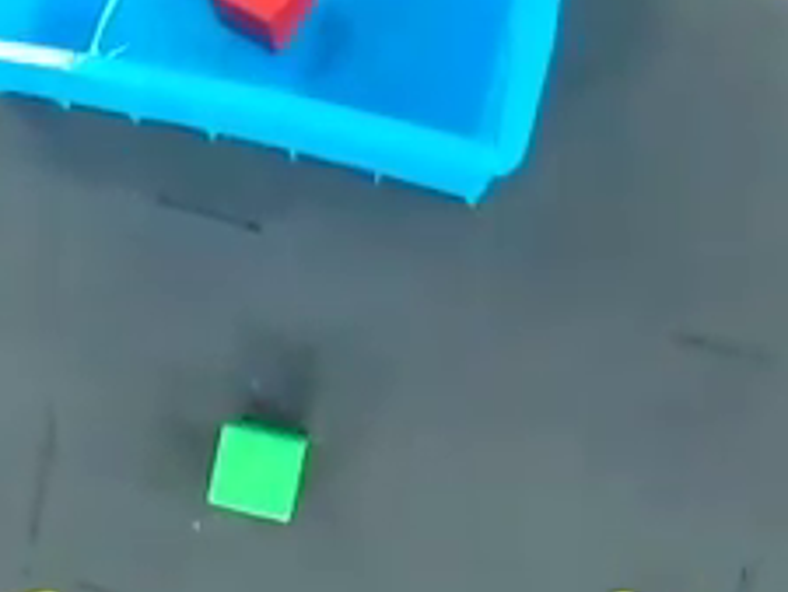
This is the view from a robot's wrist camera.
Operator: What would you say the width of the green cube is? No need to be exact.
Robot: 3 cm
Operator: Please report the distance between the lens and the green cube. No need to be exact.
Robot: 25 cm
